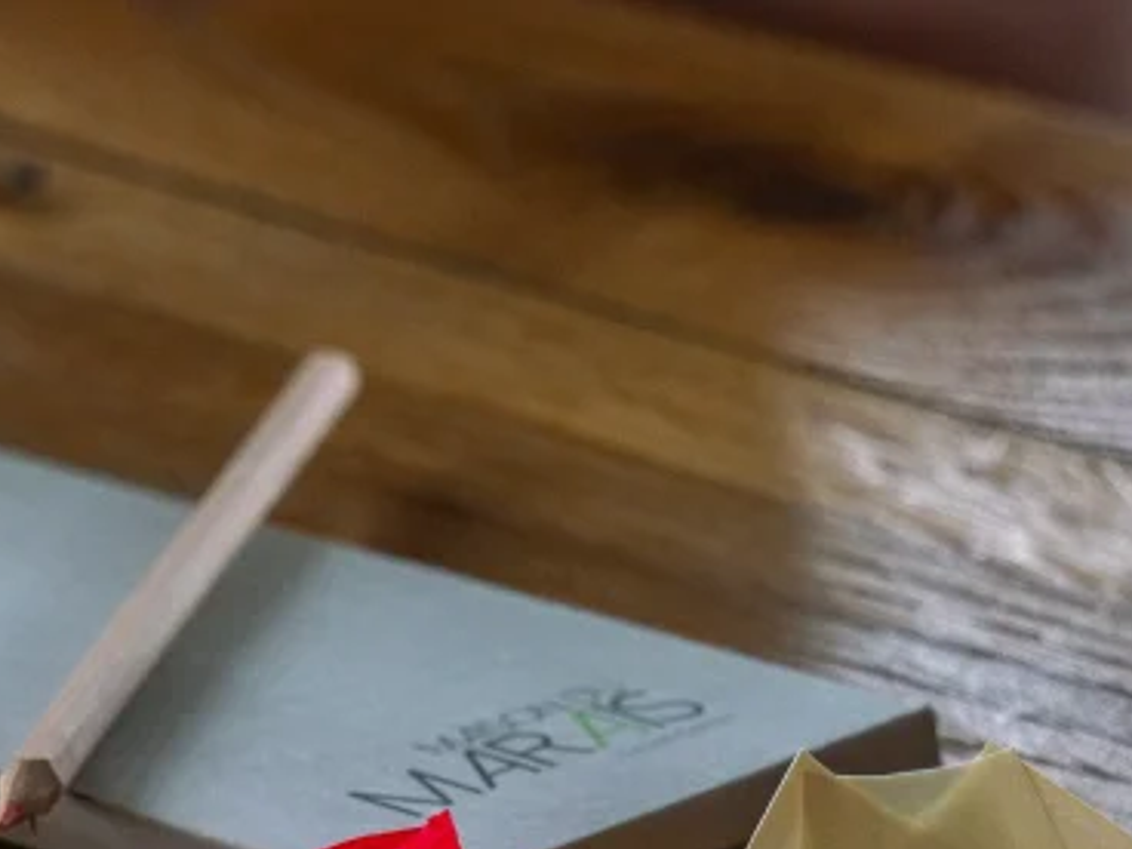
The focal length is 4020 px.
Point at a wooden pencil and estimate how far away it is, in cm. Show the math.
Position in the image: (173, 582)
Edges: (1, 822), (346, 361)
Size in the image = √((346 − 1)² + (822 − 361)²) = 576 px
Real size ≈ 11.1 cm
Depth = focal length × real size ÷ size in the image = 4020 × 11.1 ÷ 576 = 77.5 cm
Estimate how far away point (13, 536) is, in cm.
82.2
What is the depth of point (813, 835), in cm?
65.1
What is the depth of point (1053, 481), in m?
0.884
